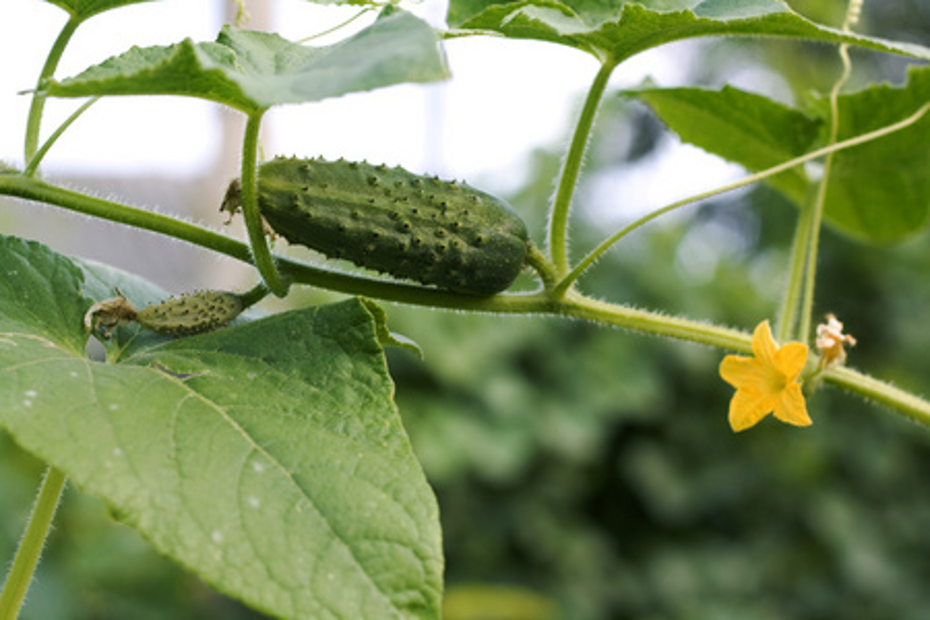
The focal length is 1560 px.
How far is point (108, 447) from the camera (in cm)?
43.3
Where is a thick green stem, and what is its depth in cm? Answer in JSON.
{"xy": [575, 170], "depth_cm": 56.8}
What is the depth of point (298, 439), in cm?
46.1
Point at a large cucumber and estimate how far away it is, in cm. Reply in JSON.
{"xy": [393, 222], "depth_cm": 52.9}
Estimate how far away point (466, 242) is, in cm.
53.6
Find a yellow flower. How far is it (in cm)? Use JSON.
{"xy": [765, 381], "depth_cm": 56.9}
